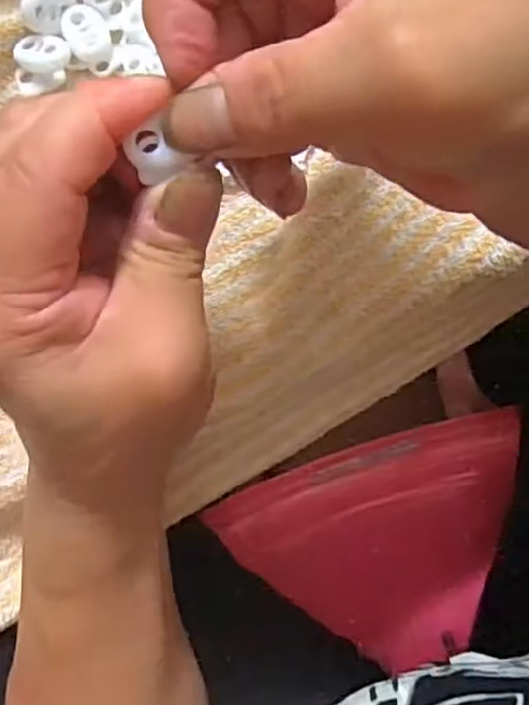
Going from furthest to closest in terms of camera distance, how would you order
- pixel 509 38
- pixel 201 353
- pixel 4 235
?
pixel 201 353
pixel 4 235
pixel 509 38

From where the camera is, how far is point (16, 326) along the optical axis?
0.158 metres

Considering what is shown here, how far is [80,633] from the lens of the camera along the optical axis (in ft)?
0.694

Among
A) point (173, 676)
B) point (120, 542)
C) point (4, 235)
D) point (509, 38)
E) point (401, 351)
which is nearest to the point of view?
point (509, 38)

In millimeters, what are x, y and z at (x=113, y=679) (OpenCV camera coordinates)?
(-46, 98, 222)

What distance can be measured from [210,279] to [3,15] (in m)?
0.123

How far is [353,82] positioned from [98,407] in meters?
0.091

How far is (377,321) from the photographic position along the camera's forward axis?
0.846ft

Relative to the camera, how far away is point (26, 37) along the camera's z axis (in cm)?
25.0

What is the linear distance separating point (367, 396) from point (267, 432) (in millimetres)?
44

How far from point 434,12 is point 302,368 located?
0.480ft

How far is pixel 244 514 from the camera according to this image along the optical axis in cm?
49.1

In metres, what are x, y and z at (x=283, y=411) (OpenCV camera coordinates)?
(0.007, 0.023, 0.291)

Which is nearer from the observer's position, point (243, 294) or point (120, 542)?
point (120, 542)

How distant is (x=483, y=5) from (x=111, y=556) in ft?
0.557

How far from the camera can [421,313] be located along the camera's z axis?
0.263 m

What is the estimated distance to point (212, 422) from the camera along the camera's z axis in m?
0.260

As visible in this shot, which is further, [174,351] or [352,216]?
[352,216]

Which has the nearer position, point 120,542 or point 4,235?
point 4,235

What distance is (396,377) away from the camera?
296mm

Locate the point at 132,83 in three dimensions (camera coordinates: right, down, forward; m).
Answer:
(-0.030, -0.061, 0.156)

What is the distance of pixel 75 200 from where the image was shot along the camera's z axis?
6.09 inches
